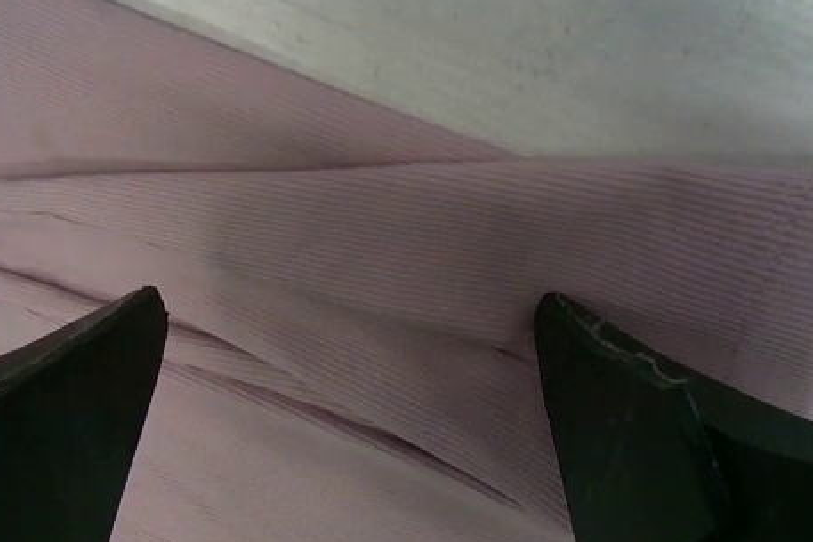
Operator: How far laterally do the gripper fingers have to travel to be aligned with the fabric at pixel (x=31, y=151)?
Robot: 3.7 inches left
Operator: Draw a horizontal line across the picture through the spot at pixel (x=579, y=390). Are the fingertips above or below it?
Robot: above
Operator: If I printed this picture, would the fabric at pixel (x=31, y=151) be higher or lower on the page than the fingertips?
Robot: higher
